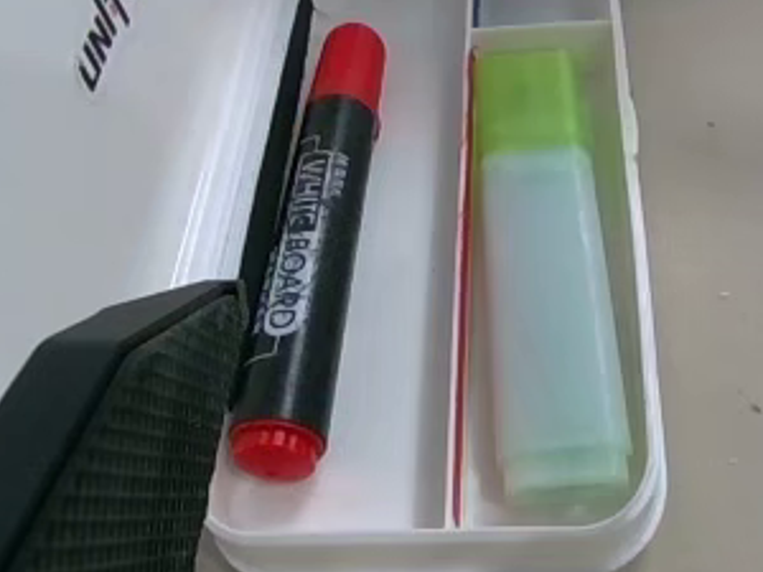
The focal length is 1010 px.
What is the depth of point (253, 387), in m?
0.18
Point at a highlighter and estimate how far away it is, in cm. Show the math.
Location: (540, 280)
Endpoints: (484, 290), (609, 278)
Size in pixels = √((609 - 484)² + (290 - 278)²) = 126 px
Real size ≈ 2.6 cm
Depth = focal length · real size / size in pixels = 1010 · 2.6 / 126 = 20.8 cm
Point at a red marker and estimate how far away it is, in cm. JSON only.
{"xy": [314, 255], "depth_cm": 20.0}
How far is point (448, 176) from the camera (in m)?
0.23
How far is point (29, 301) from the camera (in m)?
0.15
